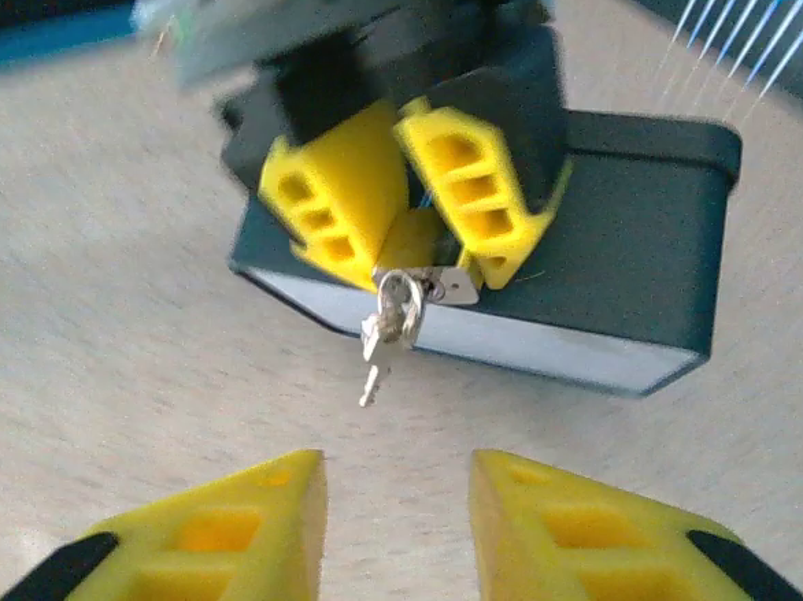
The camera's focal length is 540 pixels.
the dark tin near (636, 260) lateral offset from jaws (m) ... right: 0.07
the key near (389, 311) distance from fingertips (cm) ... 6
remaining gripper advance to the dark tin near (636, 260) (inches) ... 3
